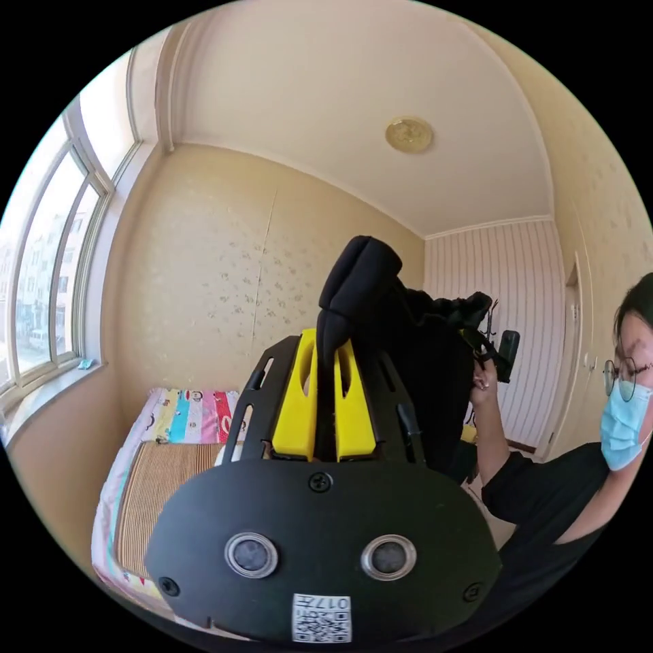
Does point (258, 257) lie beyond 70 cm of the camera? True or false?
True
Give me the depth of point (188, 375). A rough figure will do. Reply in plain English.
150 cm or so.
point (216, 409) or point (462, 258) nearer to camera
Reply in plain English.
Point (216, 409) is nearer the lens.
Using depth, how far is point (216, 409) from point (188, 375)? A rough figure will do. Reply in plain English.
Estimated: 49 cm.
